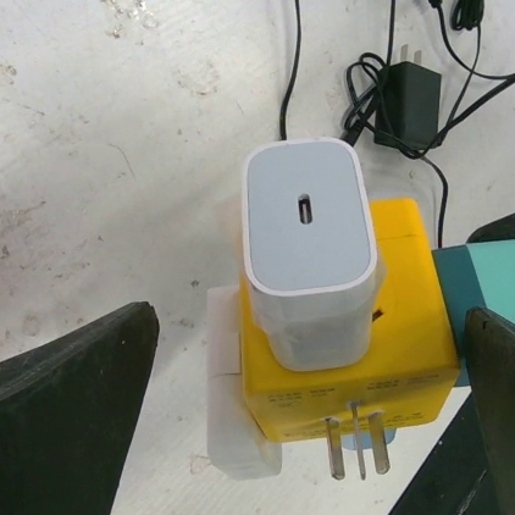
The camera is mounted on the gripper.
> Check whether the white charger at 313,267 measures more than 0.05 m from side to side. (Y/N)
N.
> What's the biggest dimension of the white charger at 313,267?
Approx. 0.056 m.
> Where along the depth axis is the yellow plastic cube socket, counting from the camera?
Approx. 0.143 m.
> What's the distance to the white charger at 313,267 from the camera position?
Approx. 0.106 m.
